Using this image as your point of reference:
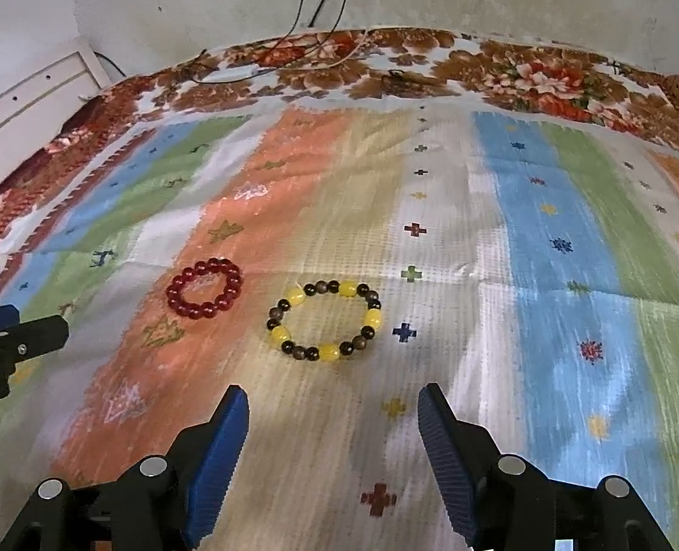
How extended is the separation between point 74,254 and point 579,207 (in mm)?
594

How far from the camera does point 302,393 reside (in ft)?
0.757

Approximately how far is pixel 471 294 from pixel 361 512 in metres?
0.174

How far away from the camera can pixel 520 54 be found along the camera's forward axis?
680 millimetres

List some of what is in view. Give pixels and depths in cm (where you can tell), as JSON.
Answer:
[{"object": "white panel", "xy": [6, 108]}, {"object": "mat", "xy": [572, 284], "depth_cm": 26.7}, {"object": "yellow-and-dark bracelet", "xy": [324, 321]}, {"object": "red bracelet", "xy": [204, 288]}]

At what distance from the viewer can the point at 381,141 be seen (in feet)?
1.582

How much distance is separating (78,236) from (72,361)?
23.0cm

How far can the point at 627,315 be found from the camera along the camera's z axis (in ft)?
0.784

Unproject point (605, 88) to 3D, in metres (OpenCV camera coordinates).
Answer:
(0.582, -0.429, 0.595)

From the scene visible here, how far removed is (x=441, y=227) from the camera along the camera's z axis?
330mm

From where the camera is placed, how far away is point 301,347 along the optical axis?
0.252 m

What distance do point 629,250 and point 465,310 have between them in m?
0.209

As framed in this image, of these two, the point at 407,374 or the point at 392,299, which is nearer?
the point at 407,374

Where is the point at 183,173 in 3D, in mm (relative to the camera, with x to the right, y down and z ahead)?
(-221, -149, 490)

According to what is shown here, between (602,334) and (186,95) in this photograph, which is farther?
(186,95)

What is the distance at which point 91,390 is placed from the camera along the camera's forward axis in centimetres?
23.8

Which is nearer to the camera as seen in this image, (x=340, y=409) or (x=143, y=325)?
(x=340, y=409)

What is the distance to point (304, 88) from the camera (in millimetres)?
702
